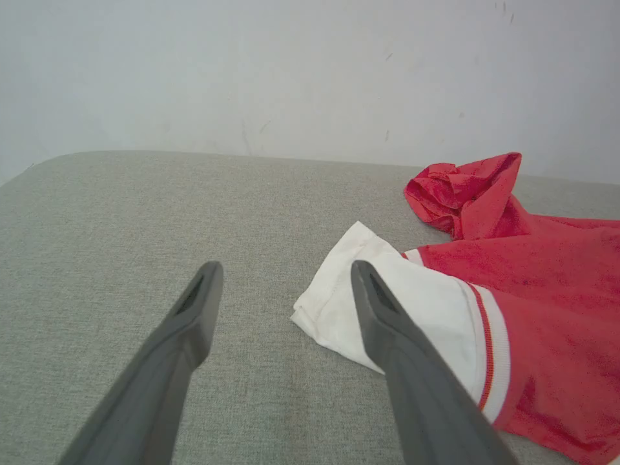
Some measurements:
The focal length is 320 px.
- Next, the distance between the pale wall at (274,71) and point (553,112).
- The straight-line distance between the pale wall at (274,71) and point (553,112) is 51.7 cm.
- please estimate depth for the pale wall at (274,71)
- The camera sees the pale wall at (274,71) at a depth of 54.7 cm.
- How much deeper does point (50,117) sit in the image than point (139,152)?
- The range offset of point (50,117) beyond point (139,152) is 13.4 cm.
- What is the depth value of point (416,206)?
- The distance from the camera to point (416,206) is 34.7 cm.
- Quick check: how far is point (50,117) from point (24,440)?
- The 3D distance between point (50,117) and point (24,440) comes to 63.8 cm.
